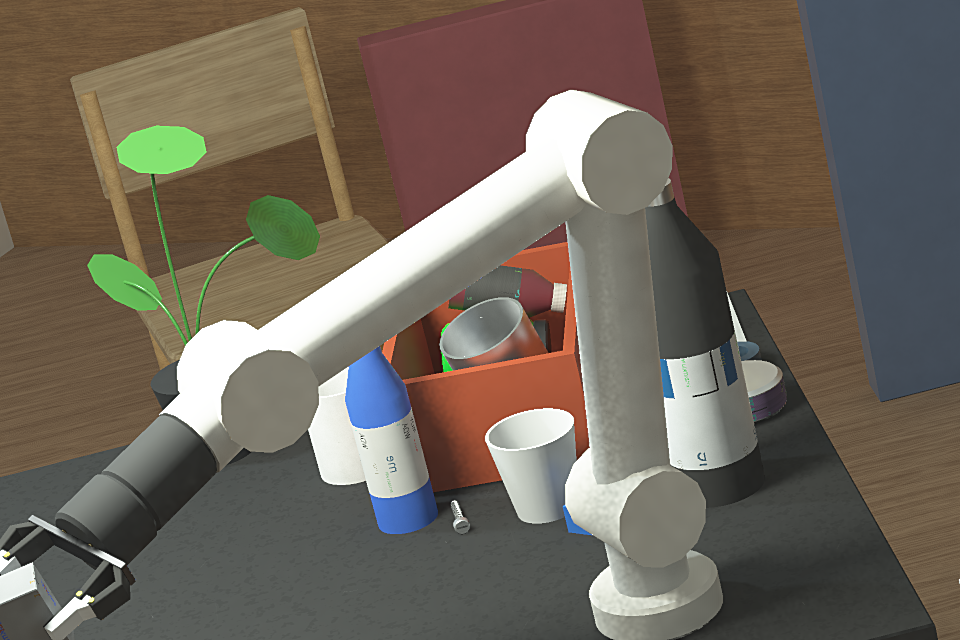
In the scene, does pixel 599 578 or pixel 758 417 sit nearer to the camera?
pixel 599 578

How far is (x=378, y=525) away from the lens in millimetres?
2772

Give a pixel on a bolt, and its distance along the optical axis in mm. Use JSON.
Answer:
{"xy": [460, 520], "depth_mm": 2715}

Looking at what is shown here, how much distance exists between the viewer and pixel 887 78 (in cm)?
473.1

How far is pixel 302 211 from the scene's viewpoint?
293.1cm

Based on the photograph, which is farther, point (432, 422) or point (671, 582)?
point (432, 422)

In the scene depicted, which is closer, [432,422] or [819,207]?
[432,422]

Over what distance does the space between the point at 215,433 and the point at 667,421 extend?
53.5cm

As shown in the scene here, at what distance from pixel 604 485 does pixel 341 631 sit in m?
0.323

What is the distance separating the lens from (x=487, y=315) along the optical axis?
284.6 cm

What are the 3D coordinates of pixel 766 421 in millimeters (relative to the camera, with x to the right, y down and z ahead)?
(282, 100, 2799)

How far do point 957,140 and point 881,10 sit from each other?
0.885ft

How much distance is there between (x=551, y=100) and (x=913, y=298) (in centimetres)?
260.9

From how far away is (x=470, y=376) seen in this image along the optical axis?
2762mm

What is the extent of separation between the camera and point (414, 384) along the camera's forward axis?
2.769 meters

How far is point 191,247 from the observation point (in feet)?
21.316

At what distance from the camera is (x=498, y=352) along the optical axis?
2.767m

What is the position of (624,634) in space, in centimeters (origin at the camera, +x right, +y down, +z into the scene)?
(12.4, 27.1, 244.7)
